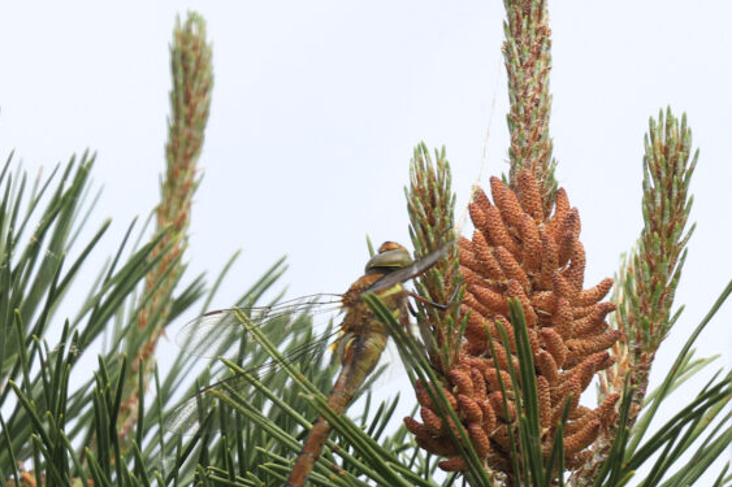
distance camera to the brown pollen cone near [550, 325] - 37.3 centimeters
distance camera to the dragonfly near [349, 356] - 38.9 centimeters
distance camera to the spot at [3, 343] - 46.3 centimeters
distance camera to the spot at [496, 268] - 37.3 centimeters
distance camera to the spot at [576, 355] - 37.3 centimeters
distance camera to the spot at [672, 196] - 37.2 centimeters
